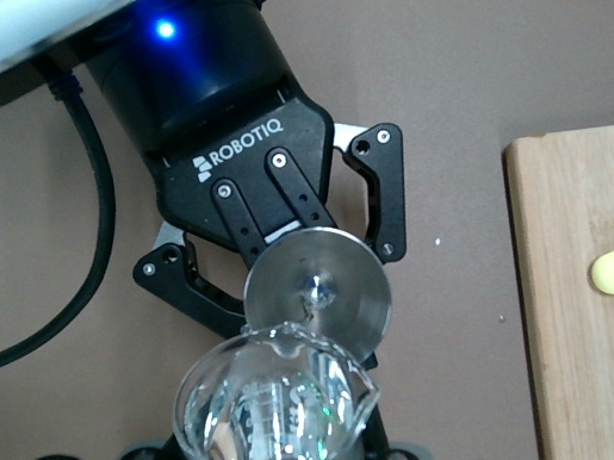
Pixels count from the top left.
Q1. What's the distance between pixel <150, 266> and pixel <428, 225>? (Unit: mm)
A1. 166 millimeters.

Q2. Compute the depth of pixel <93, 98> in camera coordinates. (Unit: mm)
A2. 303 millimeters.

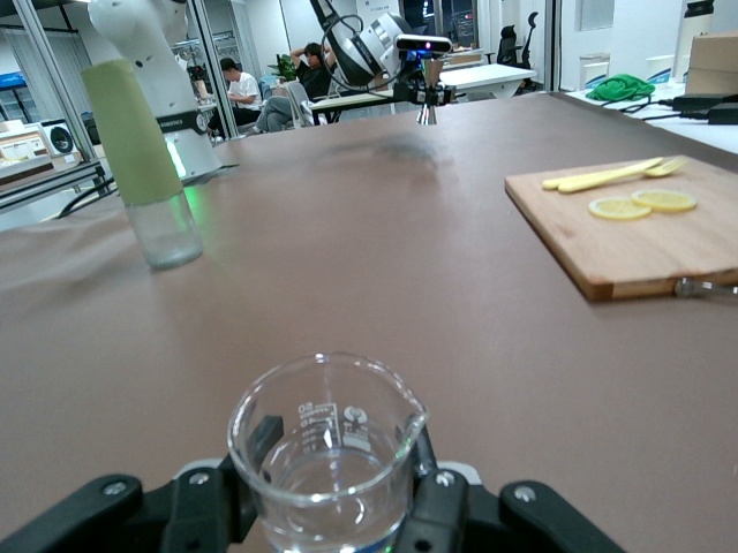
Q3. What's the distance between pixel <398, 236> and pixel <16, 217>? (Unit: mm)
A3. 1503 millimeters.

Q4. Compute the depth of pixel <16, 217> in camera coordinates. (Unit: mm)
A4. 1439 millimeters.

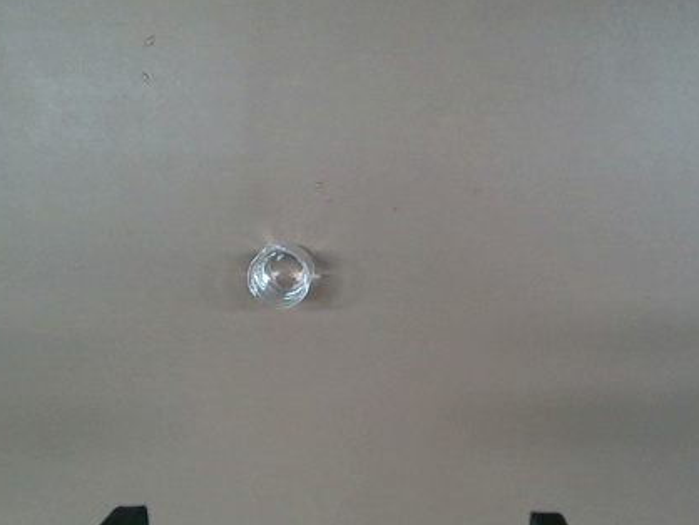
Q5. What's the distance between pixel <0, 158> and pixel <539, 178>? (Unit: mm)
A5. 455 millimeters.

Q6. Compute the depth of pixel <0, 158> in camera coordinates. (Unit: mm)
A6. 565 millimeters.

